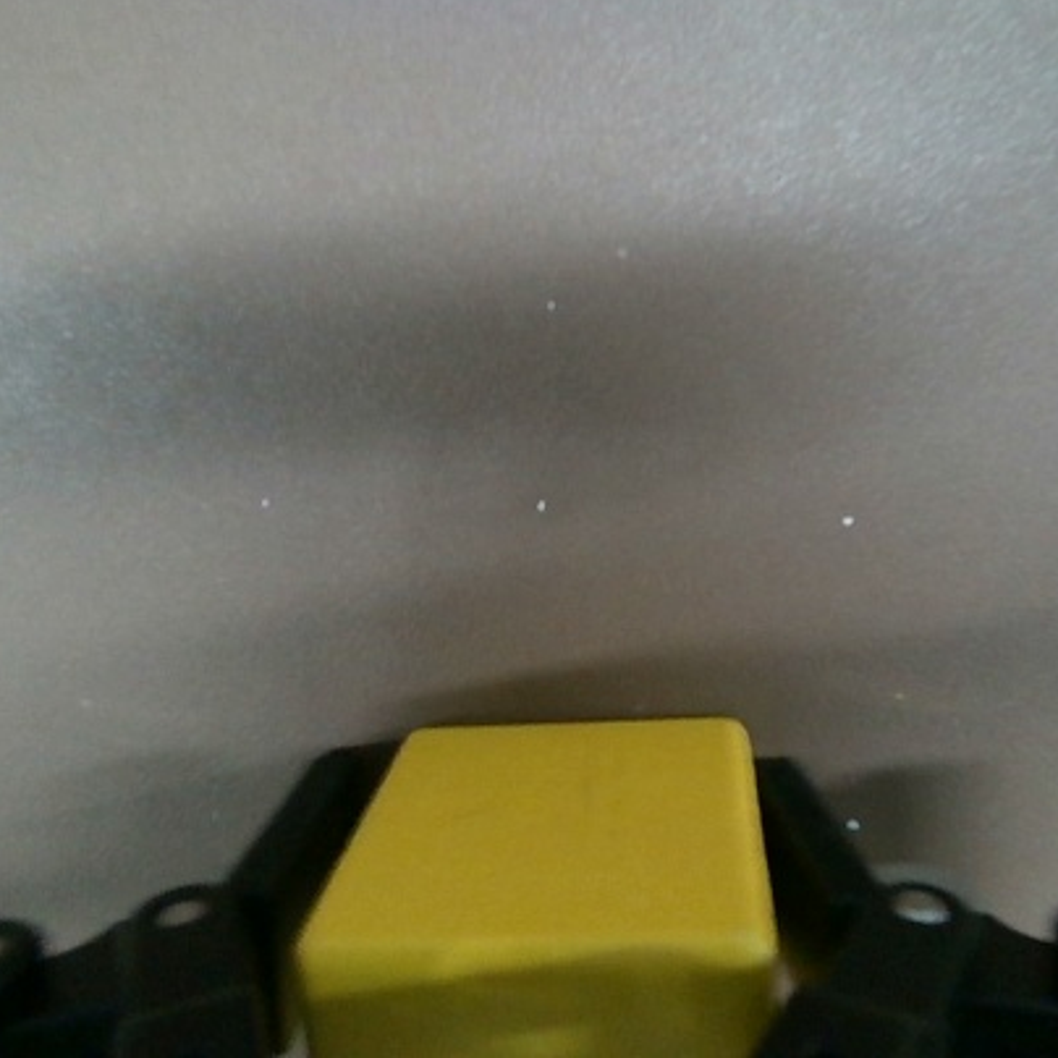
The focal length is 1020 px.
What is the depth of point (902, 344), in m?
0.138
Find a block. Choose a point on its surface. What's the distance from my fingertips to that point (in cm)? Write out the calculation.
Where the fingertips would meet: pixel (560, 802), depth ~ 16.4 cm
Block: pixel (543, 899), depth ~ 11.2 cm
Forward = object depth - fingertip depth = 11.2 - 16.4 = -5.2 cm
Right of the fingertips ~ 0.2 cm
Down from the fingertips ~ -0.8 cm
Total distance = sqrt(forward**2 + right**2 + down**2) = sqrt((-5.2)**2 + 0.2**2 + (-0.8)**2) = 5.3 cm
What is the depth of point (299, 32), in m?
0.134
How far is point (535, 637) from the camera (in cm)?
14.9
